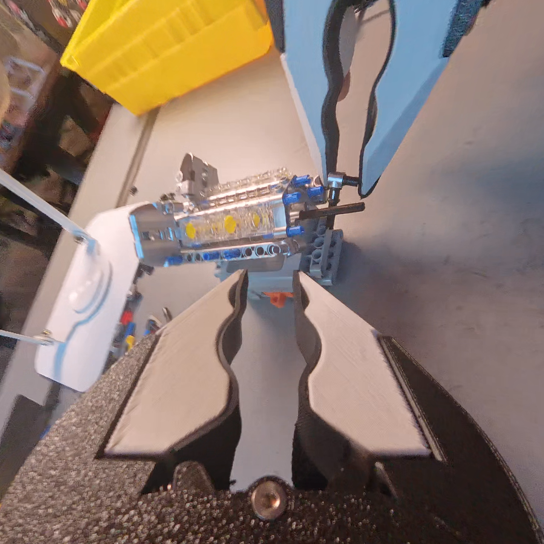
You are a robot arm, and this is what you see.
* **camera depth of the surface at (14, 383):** 0.406m
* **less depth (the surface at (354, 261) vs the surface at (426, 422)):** The surface at (426, 422)
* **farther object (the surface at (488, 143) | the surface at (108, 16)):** The surface at (108, 16)
